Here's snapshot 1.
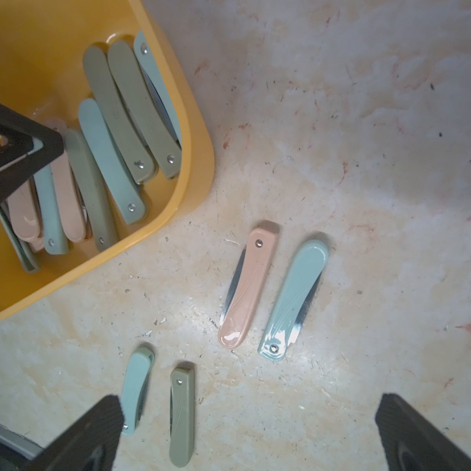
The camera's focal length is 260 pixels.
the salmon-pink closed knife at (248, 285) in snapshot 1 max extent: 9.9cm
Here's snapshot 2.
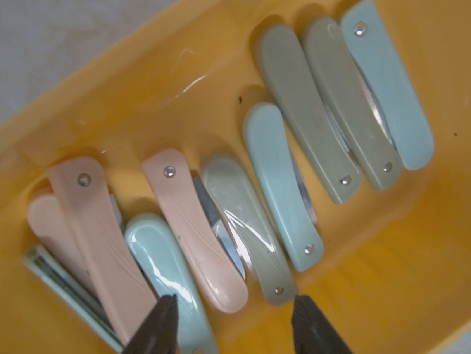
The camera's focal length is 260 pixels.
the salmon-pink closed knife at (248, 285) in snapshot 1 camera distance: 20.7cm
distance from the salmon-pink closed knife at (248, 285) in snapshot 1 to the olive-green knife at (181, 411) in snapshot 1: 13.7cm
